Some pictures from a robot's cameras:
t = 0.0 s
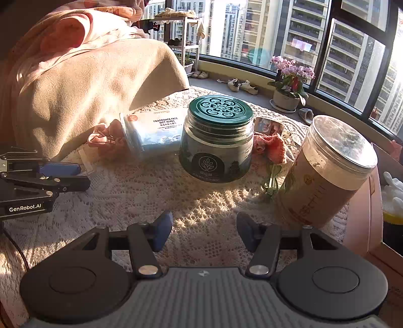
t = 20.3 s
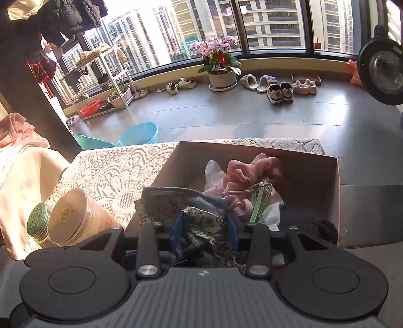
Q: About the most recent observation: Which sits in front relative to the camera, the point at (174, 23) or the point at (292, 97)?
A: The point at (292, 97) is in front.
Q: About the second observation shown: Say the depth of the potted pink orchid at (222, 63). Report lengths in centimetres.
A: Around 144.5 centimetres.
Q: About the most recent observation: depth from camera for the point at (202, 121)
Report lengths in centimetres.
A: It's 134.8 centimetres away.
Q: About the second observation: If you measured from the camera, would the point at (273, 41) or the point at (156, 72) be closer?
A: It looks like the point at (273, 41) is nearer.
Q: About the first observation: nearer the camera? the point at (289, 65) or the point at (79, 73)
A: Should be the point at (79, 73).
